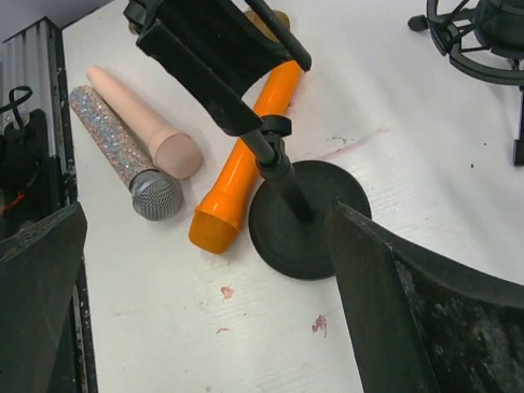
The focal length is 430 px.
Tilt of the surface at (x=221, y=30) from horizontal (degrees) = 64
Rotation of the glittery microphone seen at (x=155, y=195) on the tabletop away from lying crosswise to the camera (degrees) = 50
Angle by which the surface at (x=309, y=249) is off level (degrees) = 10
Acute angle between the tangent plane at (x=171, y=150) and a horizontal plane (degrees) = 35
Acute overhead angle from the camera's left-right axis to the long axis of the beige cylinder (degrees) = 47
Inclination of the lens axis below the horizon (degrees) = 65
